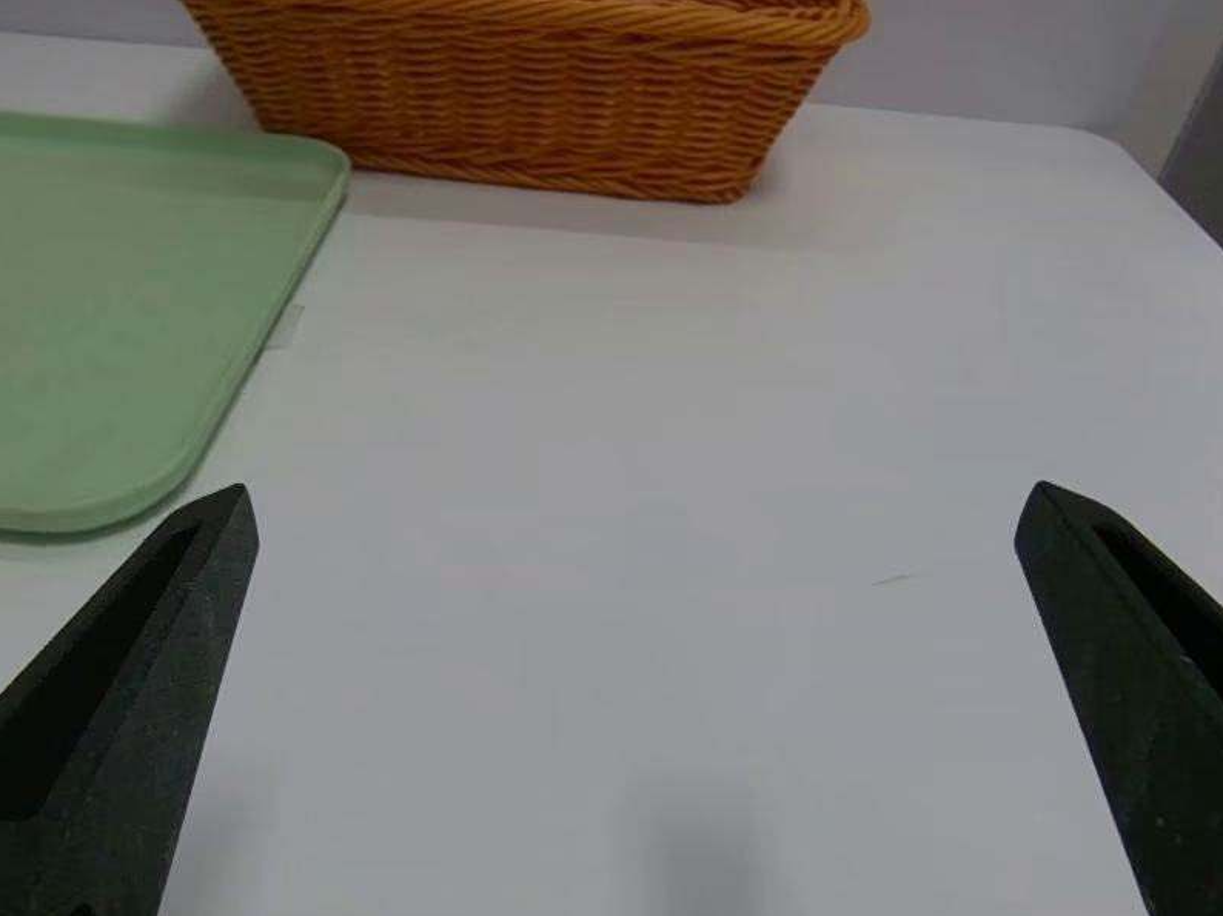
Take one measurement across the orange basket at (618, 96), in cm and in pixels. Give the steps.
True span ≈ 23.8 cm
Edges: (248, 100), (800, 100)
Span in pixels = 800 - 248 = 552 px
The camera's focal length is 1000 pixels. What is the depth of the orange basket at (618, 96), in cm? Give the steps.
Depth = focal length · true span / span in pixels = 1000 · 23.8 / 552 = 43.1 cm
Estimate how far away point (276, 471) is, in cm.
29.5
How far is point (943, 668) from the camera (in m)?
0.254
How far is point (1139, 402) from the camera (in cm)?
35.7
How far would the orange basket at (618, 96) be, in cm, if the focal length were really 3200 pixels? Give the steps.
Depth = focal length · true span / span in pixels = 3200 · 23.8 / 552 = 138.0 cm
